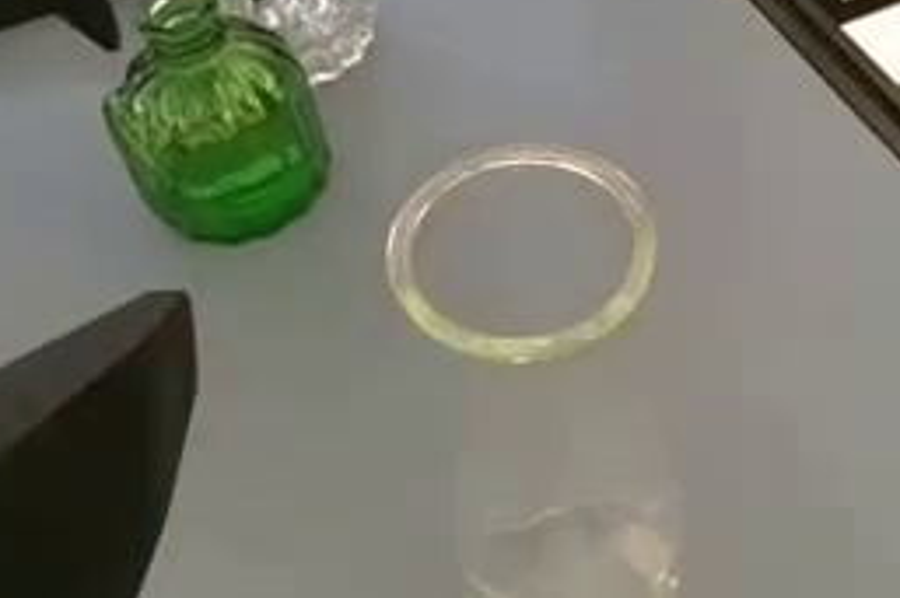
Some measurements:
1. What's the minimum gripper opening that fits around the squat green vase at (x=218, y=127) (millimetres)? No need to be exact. Reply in plain English.
Approximately 65 mm.
2. Camera distance of the squat green vase at (x=218, y=127) (millimetres)? No need to be exact. Reply in plain English.
The camera is 362 mm from the squat green vase at (x=218, y=127).
